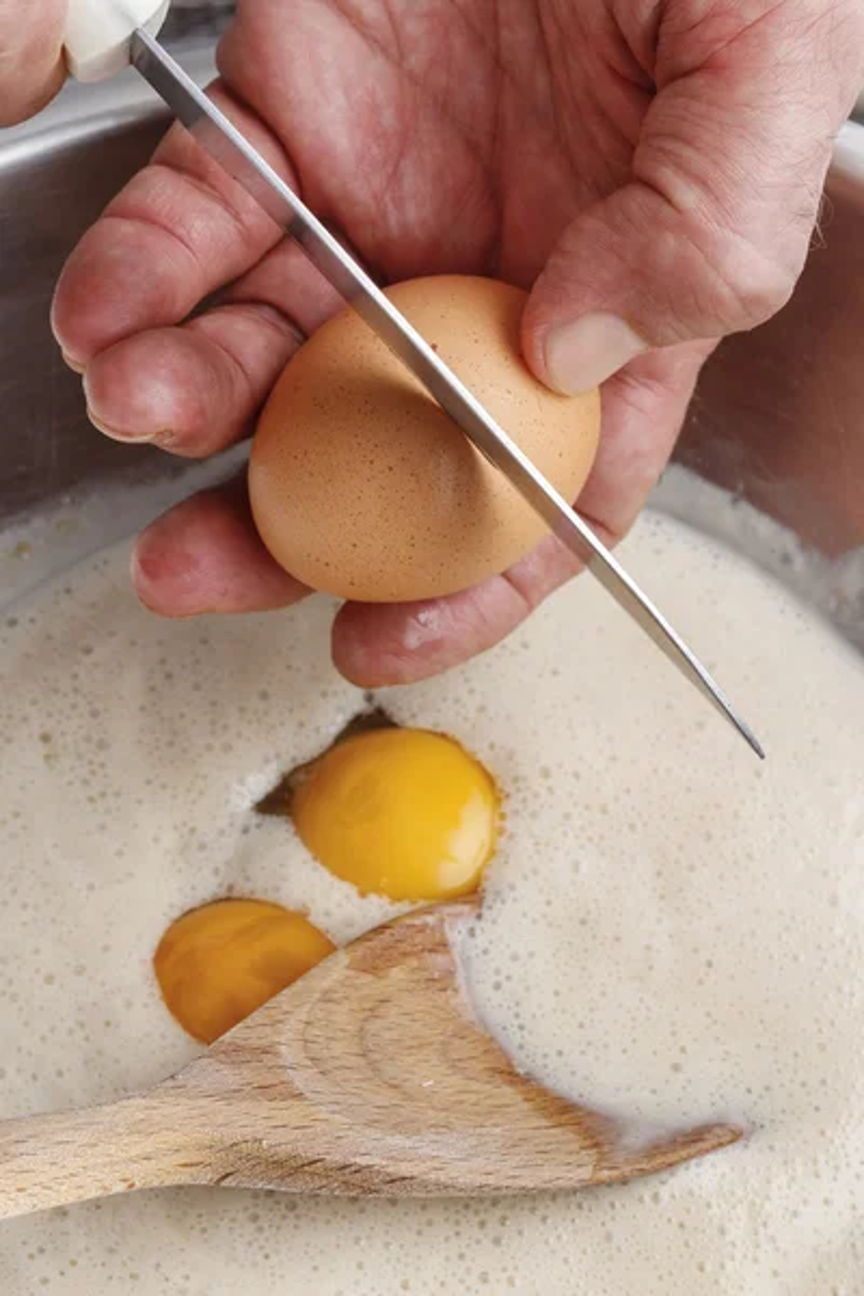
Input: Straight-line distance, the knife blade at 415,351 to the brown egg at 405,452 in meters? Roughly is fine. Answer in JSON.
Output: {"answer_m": 0.02}
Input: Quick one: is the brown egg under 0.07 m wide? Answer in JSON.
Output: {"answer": true}
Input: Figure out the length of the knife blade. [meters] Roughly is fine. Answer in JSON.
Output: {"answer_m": 0.15}
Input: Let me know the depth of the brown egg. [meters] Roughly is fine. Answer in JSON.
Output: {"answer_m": 0.36}
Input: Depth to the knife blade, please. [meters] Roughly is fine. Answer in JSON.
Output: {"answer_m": 0.35}
